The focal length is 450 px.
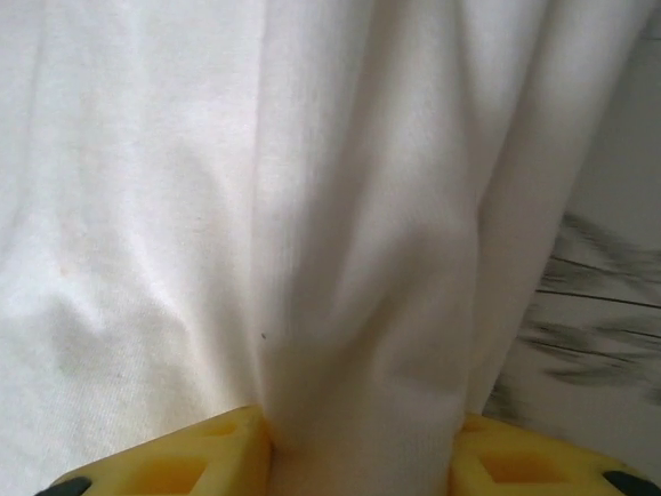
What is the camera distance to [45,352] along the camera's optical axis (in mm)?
119

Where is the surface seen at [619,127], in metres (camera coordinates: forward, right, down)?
(0.087, 0.057, -0.024)

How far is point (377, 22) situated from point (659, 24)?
0.180ft

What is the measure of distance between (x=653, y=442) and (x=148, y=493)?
91mm

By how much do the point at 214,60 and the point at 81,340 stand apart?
79 millimetres

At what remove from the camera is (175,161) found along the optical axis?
0.112m

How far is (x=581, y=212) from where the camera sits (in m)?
0.090

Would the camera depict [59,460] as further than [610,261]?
Yes

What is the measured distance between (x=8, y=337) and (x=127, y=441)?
4.7 cm

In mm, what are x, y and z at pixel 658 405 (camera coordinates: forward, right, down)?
(82, 63, 30)

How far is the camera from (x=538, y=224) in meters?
0.089

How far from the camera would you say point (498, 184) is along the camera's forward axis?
0.088 metres

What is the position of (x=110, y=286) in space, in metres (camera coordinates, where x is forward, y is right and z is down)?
(0.115, -0.057, 0.010)

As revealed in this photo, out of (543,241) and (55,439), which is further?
(55,439)

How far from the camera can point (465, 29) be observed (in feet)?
0.271

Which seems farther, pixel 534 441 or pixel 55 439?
pixel 55 439

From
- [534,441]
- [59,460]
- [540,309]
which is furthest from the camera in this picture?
[59,460]

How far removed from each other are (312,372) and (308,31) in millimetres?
62

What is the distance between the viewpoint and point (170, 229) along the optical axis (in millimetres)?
110

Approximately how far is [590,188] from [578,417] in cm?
4.7

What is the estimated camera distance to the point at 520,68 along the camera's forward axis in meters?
0.083

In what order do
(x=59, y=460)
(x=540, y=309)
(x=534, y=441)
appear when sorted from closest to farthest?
(x=534, y=441), (x=540, y=309), (x=59, y=460)

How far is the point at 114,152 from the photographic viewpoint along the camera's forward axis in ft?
0.391
